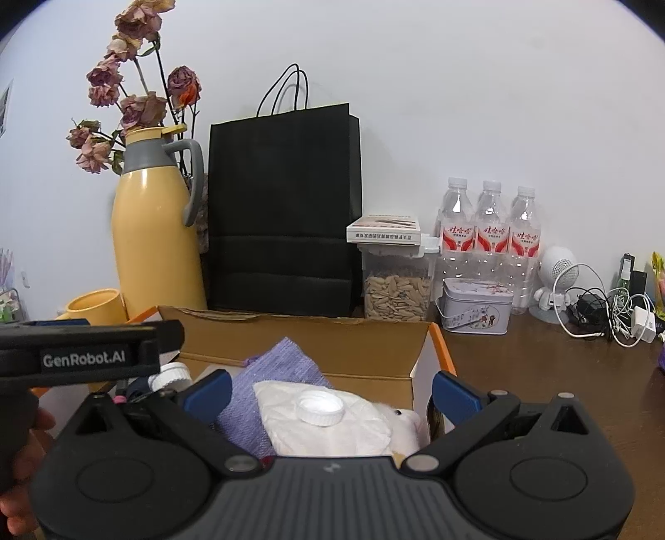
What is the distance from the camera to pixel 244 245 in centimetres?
49.1

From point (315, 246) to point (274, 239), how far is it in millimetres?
70

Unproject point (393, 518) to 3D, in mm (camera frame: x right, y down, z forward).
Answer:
(10, 36, 41)

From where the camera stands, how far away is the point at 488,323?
1.364ft

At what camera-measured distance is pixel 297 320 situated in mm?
316

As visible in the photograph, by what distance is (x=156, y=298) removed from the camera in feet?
1.28

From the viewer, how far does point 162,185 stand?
365 mm

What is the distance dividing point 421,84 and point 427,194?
0.683 feet

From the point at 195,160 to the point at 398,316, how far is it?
0.37 meters

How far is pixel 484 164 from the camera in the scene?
1.506 ft

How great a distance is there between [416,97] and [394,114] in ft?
0.18

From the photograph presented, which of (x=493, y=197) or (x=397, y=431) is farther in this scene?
(x=493, y=197)

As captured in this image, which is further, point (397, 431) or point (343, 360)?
point (343, 360)

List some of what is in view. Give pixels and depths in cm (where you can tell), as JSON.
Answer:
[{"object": "dark brown wooden table", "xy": [540, 373], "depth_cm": 31.4}, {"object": "plain white wall", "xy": [457, 82], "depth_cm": 41.5}, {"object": "cardboard box", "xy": [291, 336]}]

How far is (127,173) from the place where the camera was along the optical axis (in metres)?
0.35

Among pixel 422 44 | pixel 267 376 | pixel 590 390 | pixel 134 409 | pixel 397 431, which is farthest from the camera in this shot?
pixel 422 44

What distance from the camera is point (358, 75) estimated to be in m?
0.45

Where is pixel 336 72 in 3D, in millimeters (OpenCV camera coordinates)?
(5, -417, 455)
